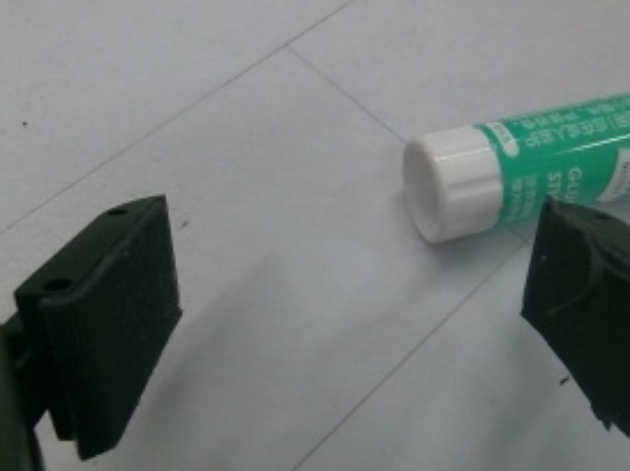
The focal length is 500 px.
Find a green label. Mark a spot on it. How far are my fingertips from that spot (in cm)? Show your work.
Where the fingertips would meet: pixel (340, 255), depth ~ 10.8 cm
Green label: pixel (598, 151), depth ~ 10.8 cm
Ahead = object depth - fingertip depth = 10.8 - 10.8 = 0.0 cm
Right of the fingertips ~ 5.6 cm
Down from the fingertips ~ -2.3 cm
Distance = sqrt(ahead**2 + right**2 + down**2) = sqrt(0.0**2 + 5.6**2 + (-2.3)**2) = 6.1 cm
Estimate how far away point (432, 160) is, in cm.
10.8
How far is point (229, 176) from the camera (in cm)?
13.5
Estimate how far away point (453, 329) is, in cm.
11.8
